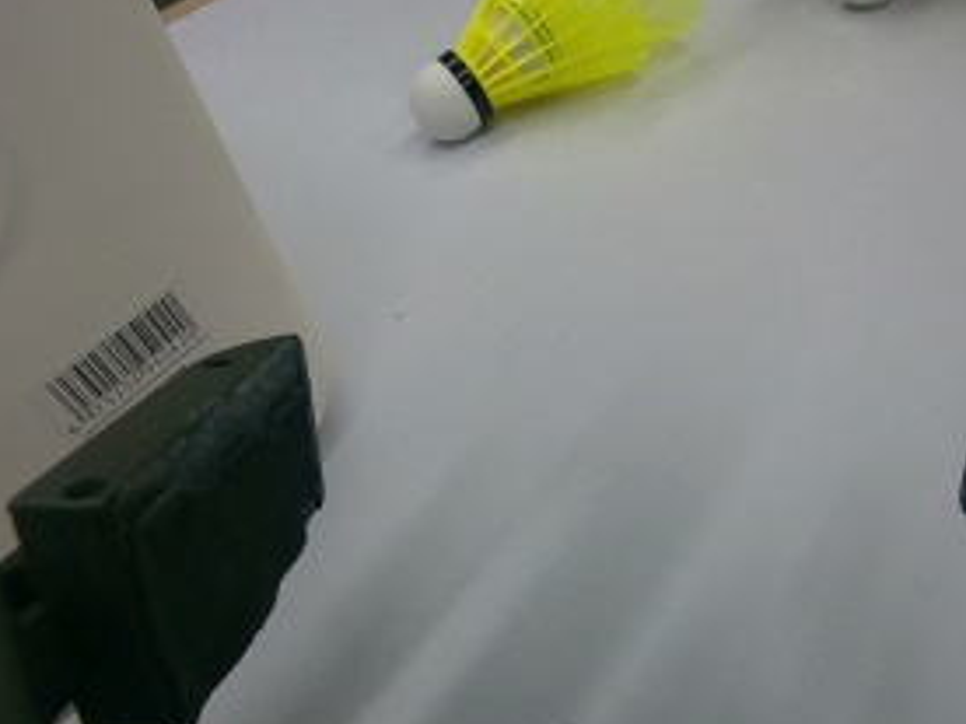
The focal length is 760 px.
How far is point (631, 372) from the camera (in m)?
0.188
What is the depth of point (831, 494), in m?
0.157
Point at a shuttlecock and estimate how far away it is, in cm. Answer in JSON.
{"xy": [551, 36], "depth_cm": 26.2}
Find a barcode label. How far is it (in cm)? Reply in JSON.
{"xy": [89, 393], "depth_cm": 12.2}
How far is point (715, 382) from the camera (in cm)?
18.1
